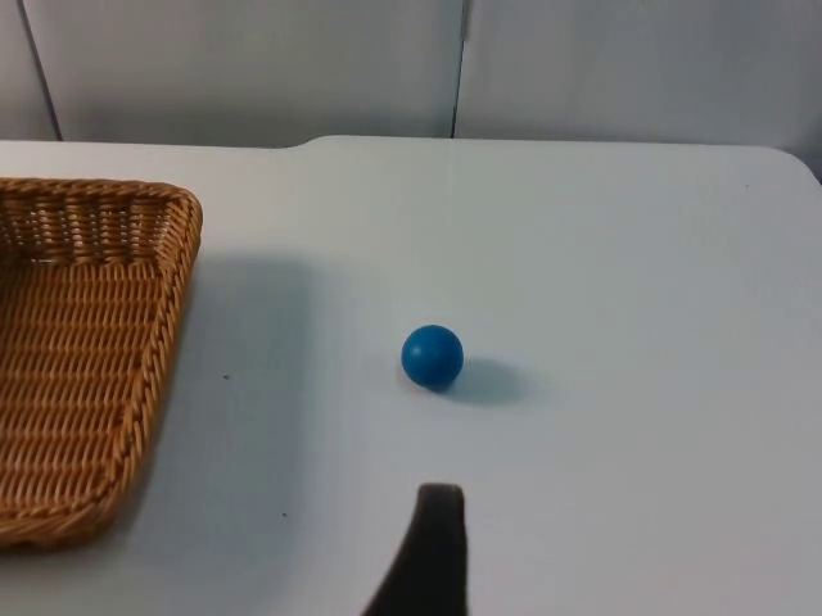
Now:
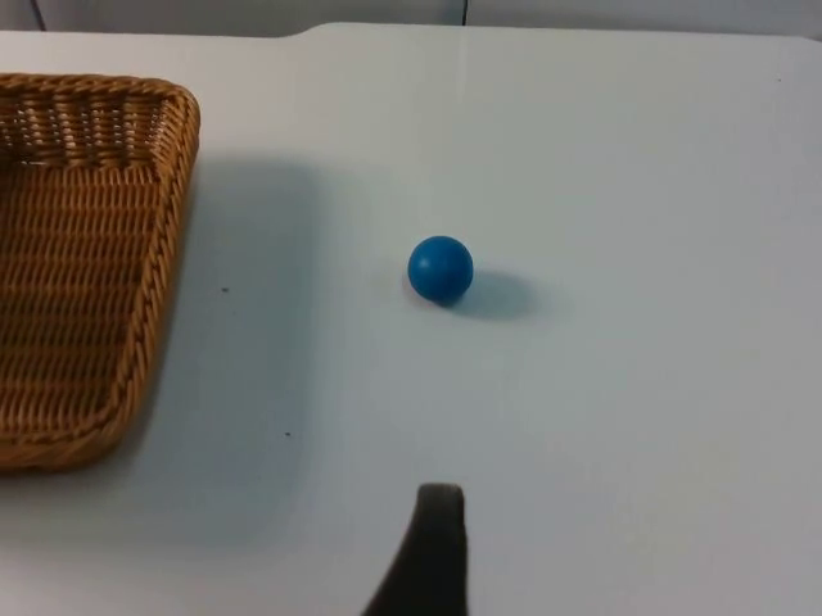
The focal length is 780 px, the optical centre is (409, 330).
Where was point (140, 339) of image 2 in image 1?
[138, 418]
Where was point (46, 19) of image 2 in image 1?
[63, 131]
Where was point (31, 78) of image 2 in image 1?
[45, 183]
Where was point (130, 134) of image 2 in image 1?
[135, 233]
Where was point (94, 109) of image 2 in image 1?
[102, 211]
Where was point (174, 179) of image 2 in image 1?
[176, 272]
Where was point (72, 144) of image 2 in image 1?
[80, 243]
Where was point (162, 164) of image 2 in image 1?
[164, 261]
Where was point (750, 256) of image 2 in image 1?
[719, 345]
